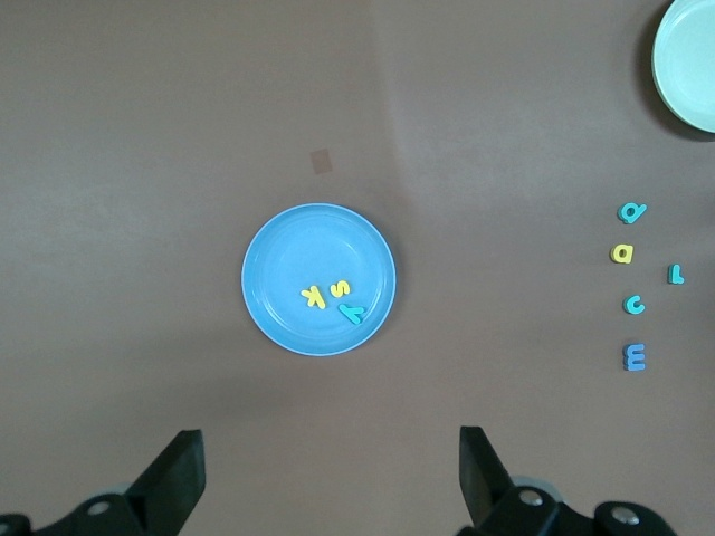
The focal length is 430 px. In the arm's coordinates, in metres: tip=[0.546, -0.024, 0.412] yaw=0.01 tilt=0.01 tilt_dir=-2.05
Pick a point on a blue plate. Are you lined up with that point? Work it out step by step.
Blue plate: pixel (314, 246)
Going straight down, the gripper lands at: (355, 288)
Gap right in the picture ≈ -0.052 m
Gap up in the picture ≈ 0.057 m
Picture right, in the arm's axes = (cos(yaw), sin(yaw)) = (cos(0.01), sin(0.01)) = (1.000, 0.010)
Picture up, in the arm's axes = (-sin(yaw), cos(yaw)) = (-0.010, 1.000)
Move = gap right × picture right + gap up × picture up = -0.052 × (1.000, 0.010) + 0.057 × (-0.010, 1.000) = (-0.053, 0.056) m
New position = tip + move = (0.546, -0.024) + (-0.053, 0.056) = (0.493, 0.032) m
Length of the move = √((-0.053)² + 0.056²) = 0.077 m
Lined up (within 0.02 m)? 0.077 ≥ 0.02, so no
